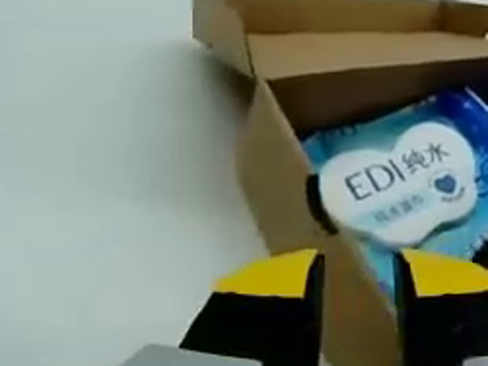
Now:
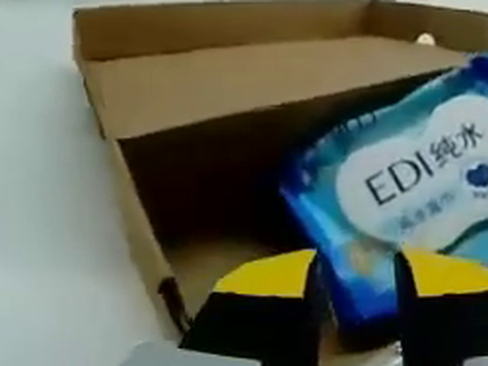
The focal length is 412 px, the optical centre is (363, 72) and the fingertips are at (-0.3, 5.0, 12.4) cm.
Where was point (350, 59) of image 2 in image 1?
[429, 47]
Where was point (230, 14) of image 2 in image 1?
[334, 3]
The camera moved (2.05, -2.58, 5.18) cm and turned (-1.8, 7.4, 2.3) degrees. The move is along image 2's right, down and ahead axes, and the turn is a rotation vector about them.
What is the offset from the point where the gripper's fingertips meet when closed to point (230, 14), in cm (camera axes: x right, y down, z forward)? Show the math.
Same point in image 1: (334, 3)
Lens distortion: too large to triangulate
Estimated depth: about 32.9 cm
Right of the camera: about -11.1 cm
Down from the camera: about -4.8 cm
Offset = (right, down, depth) - fingertips = (-11.1, -4.8, 32.9) - (-0.3, 5.0, 12.4) = (-10.8, -9.8, 20.5) cm
Between the fingers? no
